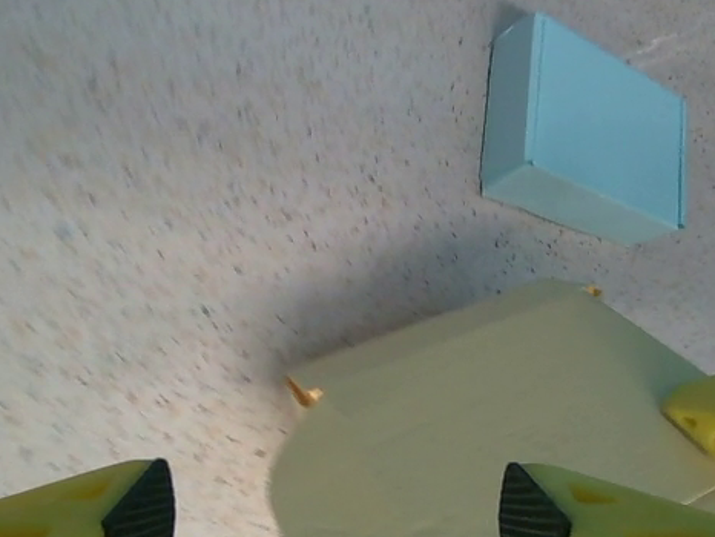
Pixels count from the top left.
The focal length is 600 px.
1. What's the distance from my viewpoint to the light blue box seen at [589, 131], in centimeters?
38.4 centimeters.
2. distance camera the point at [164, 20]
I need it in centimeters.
29.5 centimeters.
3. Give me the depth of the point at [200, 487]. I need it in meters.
0.273 meters.
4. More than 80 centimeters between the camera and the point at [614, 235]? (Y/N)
N.
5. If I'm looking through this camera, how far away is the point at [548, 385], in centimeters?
24.2 centimeters.
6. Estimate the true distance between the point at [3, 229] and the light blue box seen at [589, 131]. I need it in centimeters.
33.5 centimeters.
